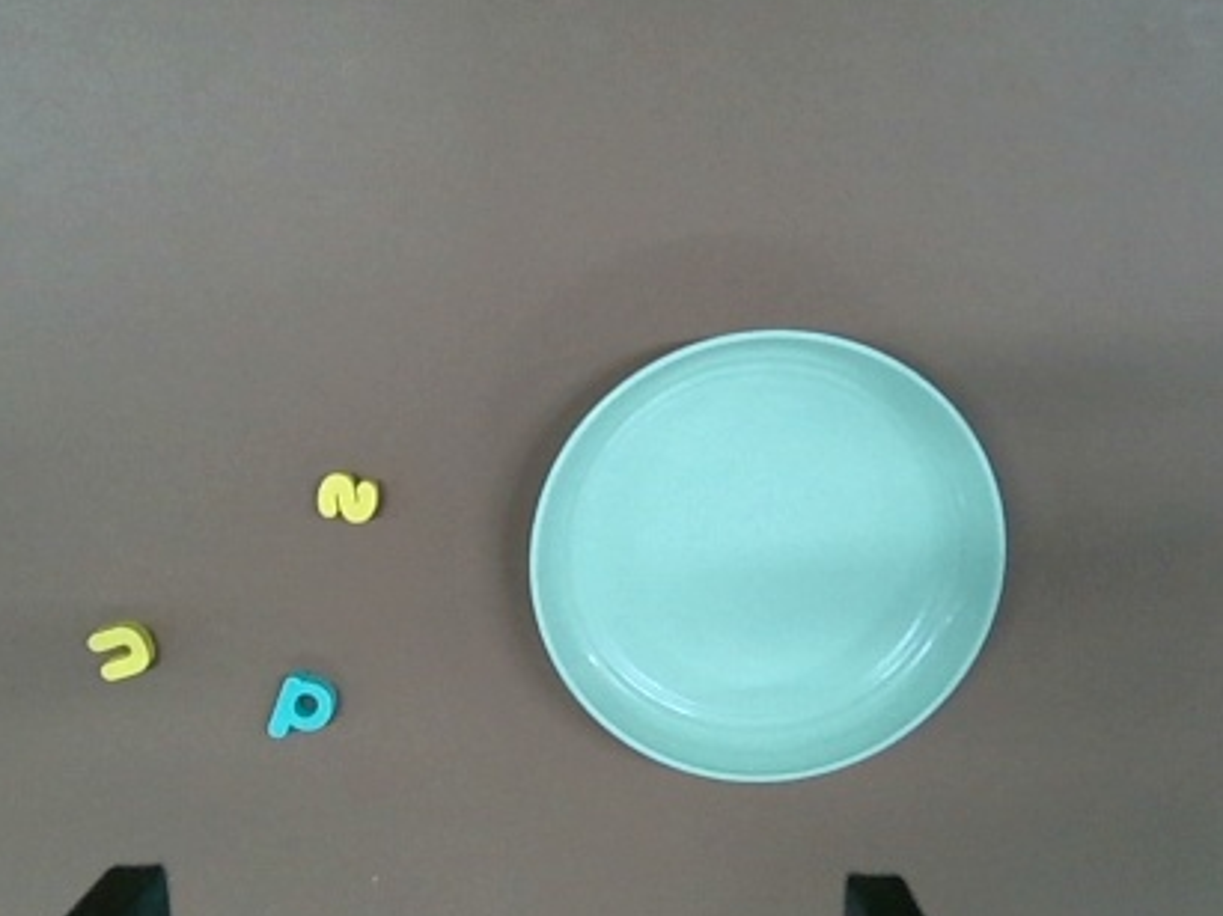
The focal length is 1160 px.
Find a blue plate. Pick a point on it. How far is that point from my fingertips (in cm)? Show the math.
Where the fingertips would meet: at (517, 899), depth ≈ 16.4 cm
Blue plate: at (769, 527), depth ≈ 49.8 cm
Ahead = object depth − fingertip depth = 49.8 − 16.4 = 33.4 cm
Right of the fingertips ≈ 8.7 cm
Down from the fingertips ≈ -3.9 cm
Distance = √(ahead² + right² + down²) = √(33.4² + 8.7² + (-3.9)²) = 34.7 cm
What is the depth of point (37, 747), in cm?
52.6
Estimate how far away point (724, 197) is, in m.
0.47
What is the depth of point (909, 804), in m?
0.54
